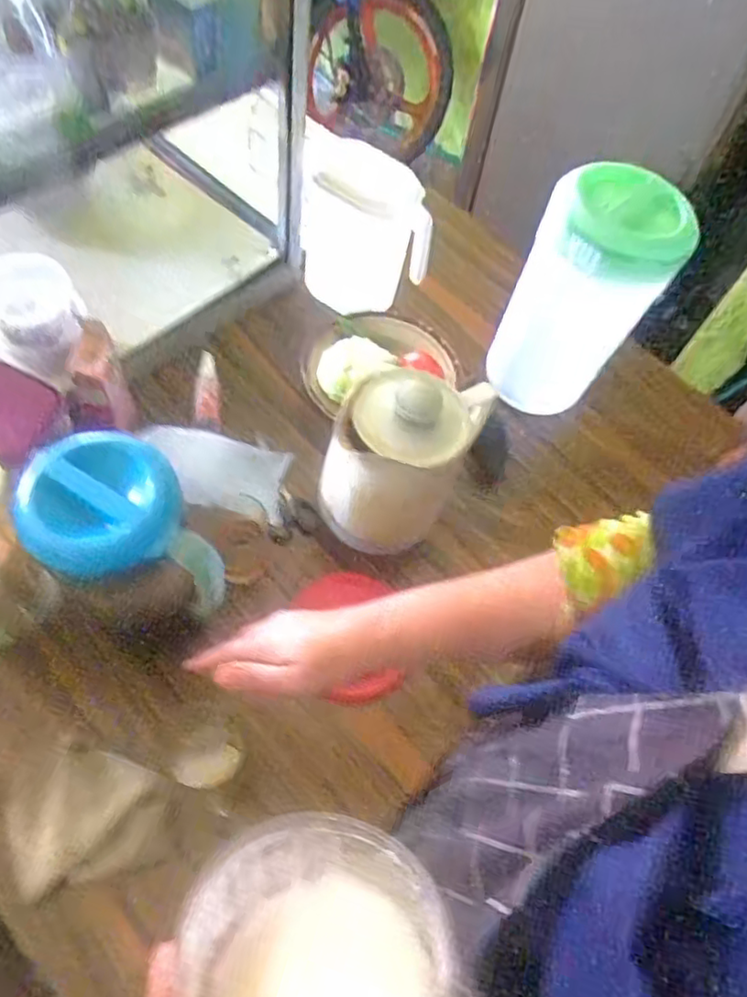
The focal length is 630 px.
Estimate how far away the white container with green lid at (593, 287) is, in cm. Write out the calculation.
Edge pixels: (667, 179), (499, 398)
True span ≈ 34.6 cm
Span in pixels = √((667 - 499)² + (398 - 179)²) = 276 px
Depth = focal length · true span / span in pixels = 630 · 34.6 / 276 = 79.0 cm
